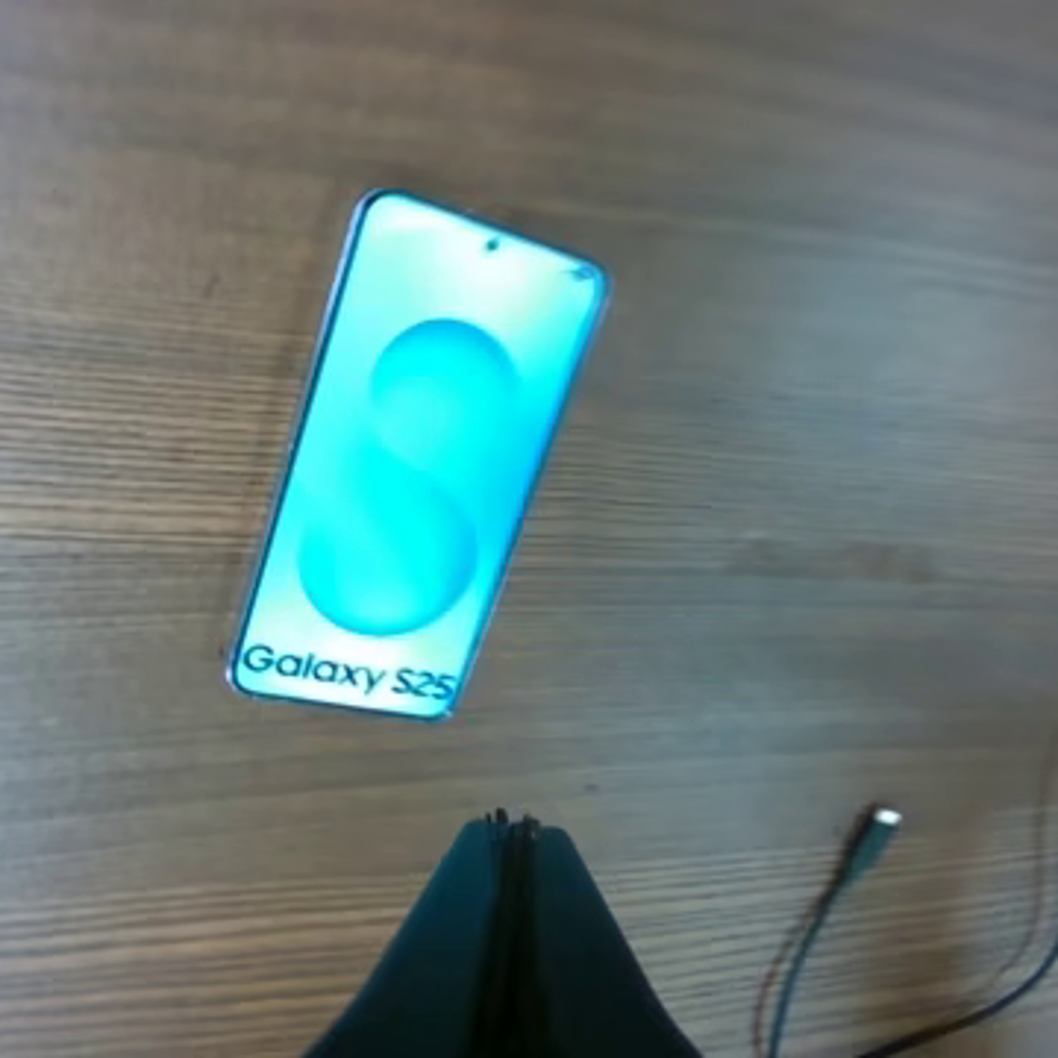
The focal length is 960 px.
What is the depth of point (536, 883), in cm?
7.9
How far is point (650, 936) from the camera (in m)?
0.383
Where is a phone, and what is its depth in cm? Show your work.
Position in the image: (468, 304)
Edge pixels: (332, 702), (491, 225)
Span in the image = √((491 − 332)² + (702 − 225)²) = 503 px
Physical span ≈ 14.3 cm
Depth = focal length × physical span / span in the image = 960 × 14.3 / 503 = 27.3 cm
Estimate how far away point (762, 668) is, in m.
0.343
